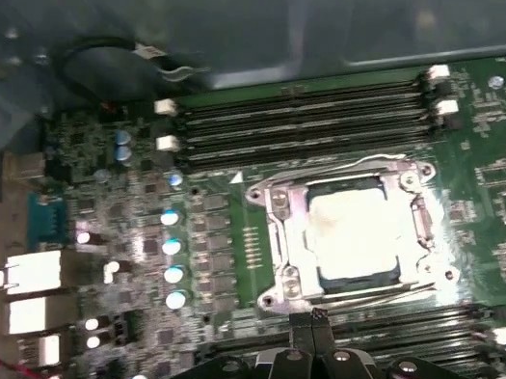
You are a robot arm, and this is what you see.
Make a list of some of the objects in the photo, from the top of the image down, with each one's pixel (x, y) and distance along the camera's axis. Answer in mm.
- black cable: [60, 58], 161 mm
- black RAM slot: [280, 102], 214 mm
- black RAM slot: [330, 110], 214 mm
- black RAM slot: [296, 117], 213 mm
- black RAM slot: [364, 132], 213 mm
- black RAM slot: [221, 143], 210 mm
- black RAM slot: [211, 162], 208 mm
- teal connector port: [47, 222], 196 mm
- silver CPU socket: [359, 230], 195 mm
- black RAM slot: [438, 317], 191 mm
- black RAM slot: [412, 334], 189 mm
- black RAM slot: [405, 340], 188 mm
- black RAM slot: [453, 356], 185 mm

